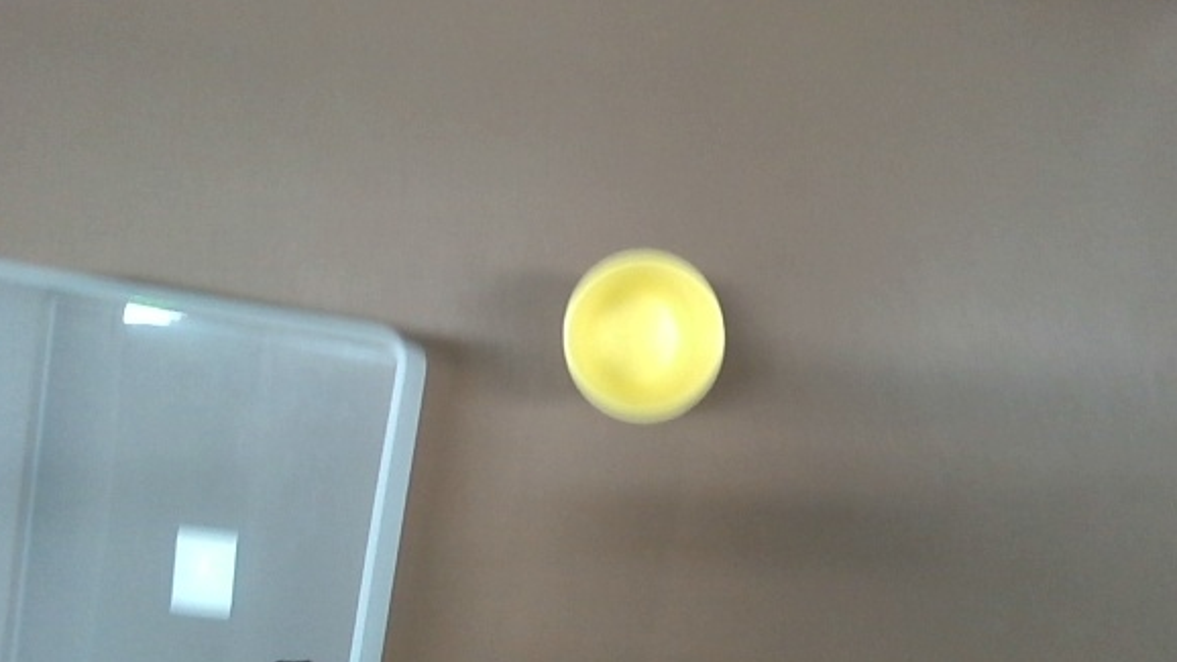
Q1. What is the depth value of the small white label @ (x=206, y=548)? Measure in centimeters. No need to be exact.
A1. The depth is 46 cm.

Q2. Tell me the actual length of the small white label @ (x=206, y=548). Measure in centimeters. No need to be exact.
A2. Estimated 5 cm.

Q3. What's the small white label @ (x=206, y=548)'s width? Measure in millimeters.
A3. About 35 mm.

